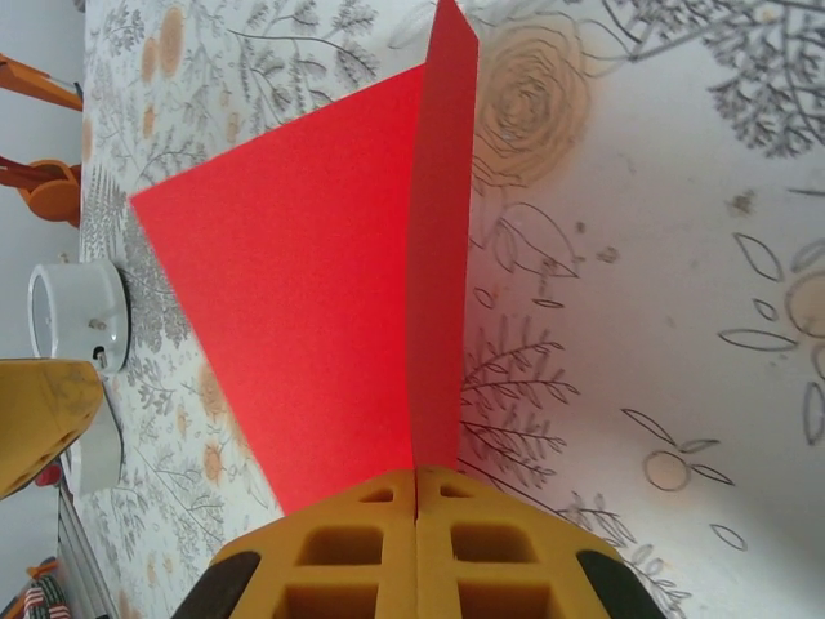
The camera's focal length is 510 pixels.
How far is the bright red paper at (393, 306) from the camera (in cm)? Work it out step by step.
Physical size ≈ 8.0 cm
Edge pixels: (302, 118), (457, 436)
Size in the image = √((457 − 302)² + (436 − 118)²) = 354 px
Depth = focal length × physical size / size in the image = 510 × 8.0 / 354 = 11.5 cm
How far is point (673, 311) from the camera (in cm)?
9.9
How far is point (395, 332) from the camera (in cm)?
10.7
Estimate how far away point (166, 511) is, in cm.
31.5
